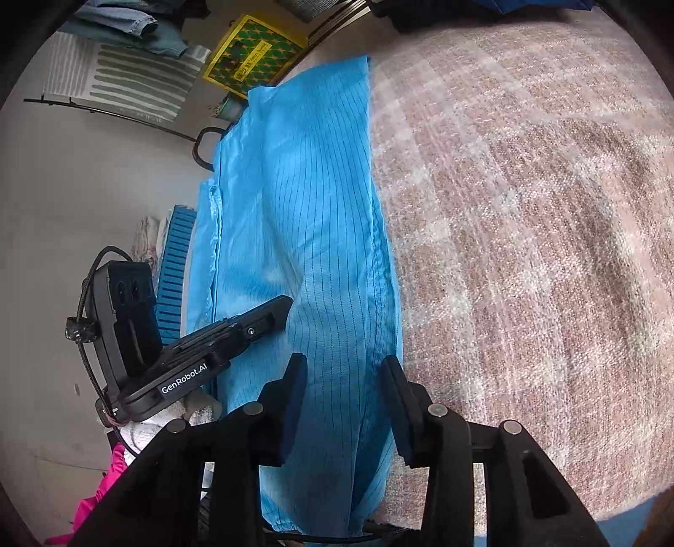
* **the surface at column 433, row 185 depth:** 137 mm
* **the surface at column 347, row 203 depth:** 171 mm
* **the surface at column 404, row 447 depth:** 75 mm
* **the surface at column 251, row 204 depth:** 319 mm
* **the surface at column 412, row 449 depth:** 69 mm
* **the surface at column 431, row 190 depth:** 138 mm
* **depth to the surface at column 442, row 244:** 129 mm
